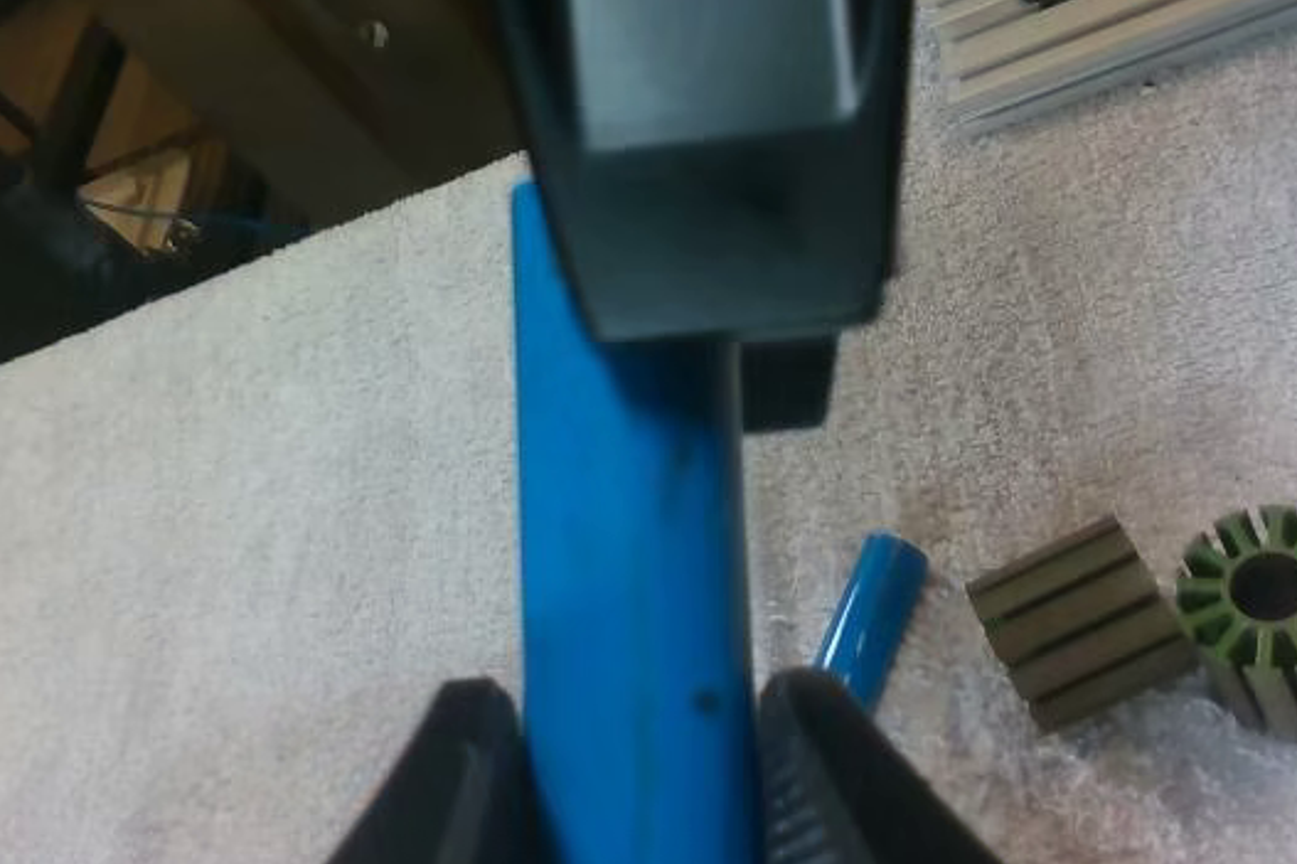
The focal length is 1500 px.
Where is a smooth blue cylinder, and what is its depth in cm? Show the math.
Location: (631, 513)
Edges: (522, 543), (741, 532)
Apparent size = √((741 - 522)² + (543 - 532)²) = 219 px
True size ≈ 1.4 cm
Depth = focal length · true size / apparent size = 1500 · 1.4 / 219 = 9.6 cm
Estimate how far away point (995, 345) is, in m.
0.449
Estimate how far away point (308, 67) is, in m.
1.622
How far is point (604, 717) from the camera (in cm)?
9.4
